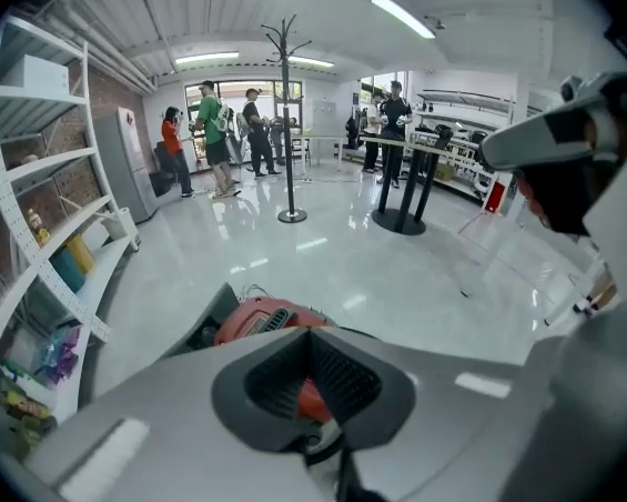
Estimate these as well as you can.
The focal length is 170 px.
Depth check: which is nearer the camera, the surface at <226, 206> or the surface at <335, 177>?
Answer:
the surface at <226, 206>
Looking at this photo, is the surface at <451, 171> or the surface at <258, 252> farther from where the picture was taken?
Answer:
the surface at <451, 171>
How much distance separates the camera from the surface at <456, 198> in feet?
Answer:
7.3 feet
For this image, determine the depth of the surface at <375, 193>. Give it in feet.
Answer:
6.9 feet
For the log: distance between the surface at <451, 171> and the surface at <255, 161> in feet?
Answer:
11.8 feet
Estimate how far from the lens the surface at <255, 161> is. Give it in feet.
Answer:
9.1 feet
